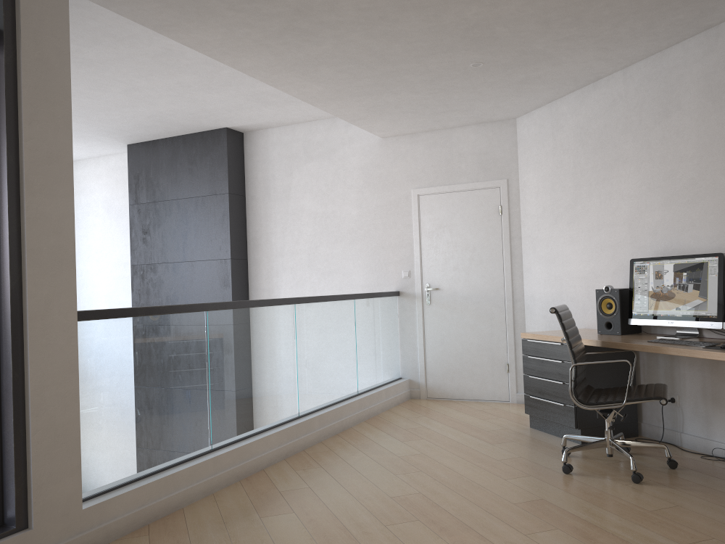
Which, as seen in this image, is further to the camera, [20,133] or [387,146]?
[387,146]

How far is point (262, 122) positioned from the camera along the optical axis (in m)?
7.03

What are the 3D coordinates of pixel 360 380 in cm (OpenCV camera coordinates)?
(-2, 97, 577)

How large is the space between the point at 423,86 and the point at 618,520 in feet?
11.0

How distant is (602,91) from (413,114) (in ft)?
5.32

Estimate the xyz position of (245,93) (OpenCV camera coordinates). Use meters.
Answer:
(-1.09, -1.66, 6.00)

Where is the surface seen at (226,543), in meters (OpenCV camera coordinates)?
(-0.63, 1.25, 2.97)

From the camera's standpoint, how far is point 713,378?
4.10m

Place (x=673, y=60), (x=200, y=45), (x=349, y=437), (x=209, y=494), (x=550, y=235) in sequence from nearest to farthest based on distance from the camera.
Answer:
(x=209, y=494) → (x=200, y=45) → (x=673, y=60) → (x=349, y=437) → (x=550, y=235)

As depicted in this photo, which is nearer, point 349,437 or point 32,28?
point 32,28

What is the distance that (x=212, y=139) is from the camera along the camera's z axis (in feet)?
23.9

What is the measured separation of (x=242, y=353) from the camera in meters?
4.21

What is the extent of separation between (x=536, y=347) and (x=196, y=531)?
2848 millimetres

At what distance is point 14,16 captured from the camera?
2752 mm

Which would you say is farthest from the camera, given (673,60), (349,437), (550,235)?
(550,235)

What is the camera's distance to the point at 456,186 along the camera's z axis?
635 centimetres

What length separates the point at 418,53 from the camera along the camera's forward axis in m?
4.28

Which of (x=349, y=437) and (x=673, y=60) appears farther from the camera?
(x=349, y=437)

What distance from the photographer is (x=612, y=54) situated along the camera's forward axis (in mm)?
4455

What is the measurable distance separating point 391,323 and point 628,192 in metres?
2.63

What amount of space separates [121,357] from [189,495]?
0.88m

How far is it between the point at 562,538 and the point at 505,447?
5.33 ft

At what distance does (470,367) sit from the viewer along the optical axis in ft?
20.7
